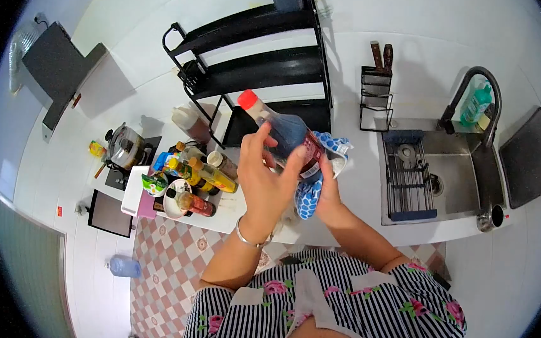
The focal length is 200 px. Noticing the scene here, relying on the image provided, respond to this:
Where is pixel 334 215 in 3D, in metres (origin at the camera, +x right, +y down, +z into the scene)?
(0.128, 0.095, 0.371)

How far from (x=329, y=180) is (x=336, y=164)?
3.3 centimetres

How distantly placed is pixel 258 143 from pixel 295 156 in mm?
55

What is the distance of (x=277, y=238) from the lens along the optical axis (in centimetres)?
66.0

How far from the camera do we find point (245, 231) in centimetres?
28.3

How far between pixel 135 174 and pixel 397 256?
1151mm

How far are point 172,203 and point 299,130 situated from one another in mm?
698

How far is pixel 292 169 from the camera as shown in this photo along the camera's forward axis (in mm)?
252

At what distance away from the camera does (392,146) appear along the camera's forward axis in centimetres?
69.8

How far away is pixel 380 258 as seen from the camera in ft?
1.110

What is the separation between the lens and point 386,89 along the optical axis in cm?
61.5

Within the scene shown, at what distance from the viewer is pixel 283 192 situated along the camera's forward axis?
0.839 feet

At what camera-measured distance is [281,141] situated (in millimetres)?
312

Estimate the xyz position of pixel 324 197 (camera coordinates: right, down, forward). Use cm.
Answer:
(10.5, 5.7, 36.7)

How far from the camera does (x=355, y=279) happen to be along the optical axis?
0.855 feet

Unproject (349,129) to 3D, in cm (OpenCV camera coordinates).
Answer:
(32.8, -16.1, 75.6)
